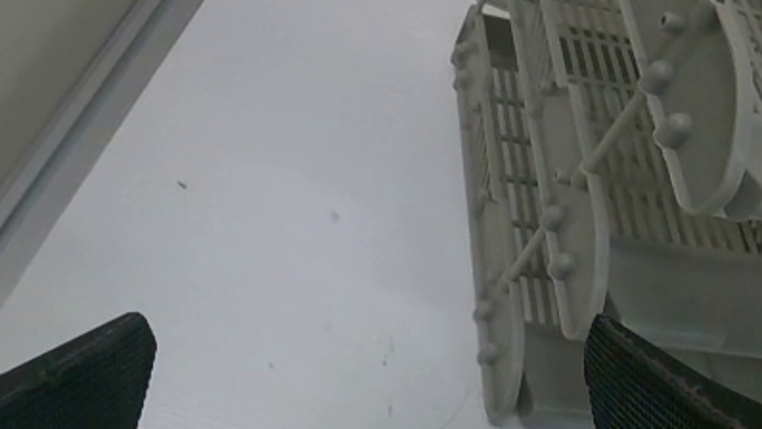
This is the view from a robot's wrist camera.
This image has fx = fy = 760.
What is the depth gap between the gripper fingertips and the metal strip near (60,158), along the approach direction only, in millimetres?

272 mm

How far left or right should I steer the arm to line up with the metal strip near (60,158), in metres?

left by 0.216 m

